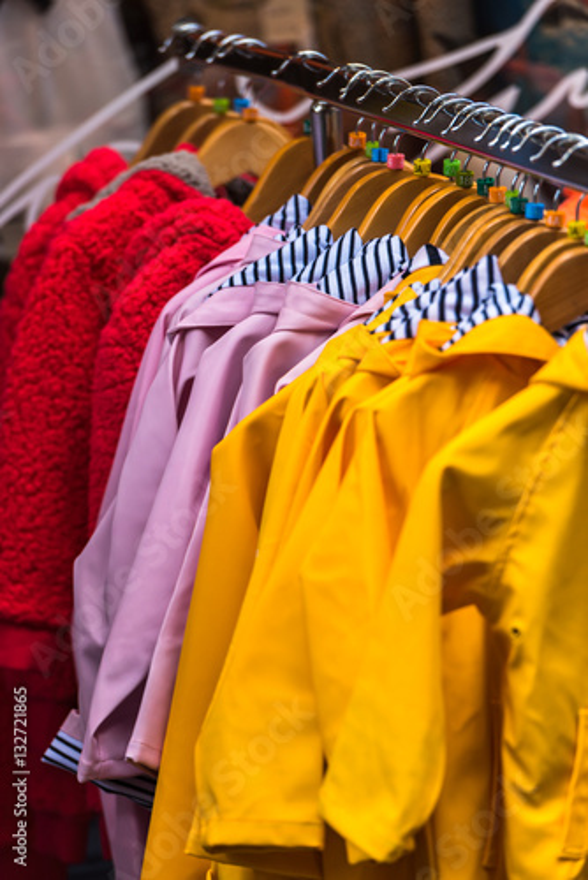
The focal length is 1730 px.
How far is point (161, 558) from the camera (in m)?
1.60
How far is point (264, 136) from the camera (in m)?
2.07
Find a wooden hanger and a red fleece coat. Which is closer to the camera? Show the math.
Wooden hanger: at (240, 148), depth ≈ 206.0 cm
Red fleece coat: at (139, 312), depth ≈ 173.9 cm
Compare the depths: 173.9 < 206.0
Closer: red fleece coat
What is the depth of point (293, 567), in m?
1.41
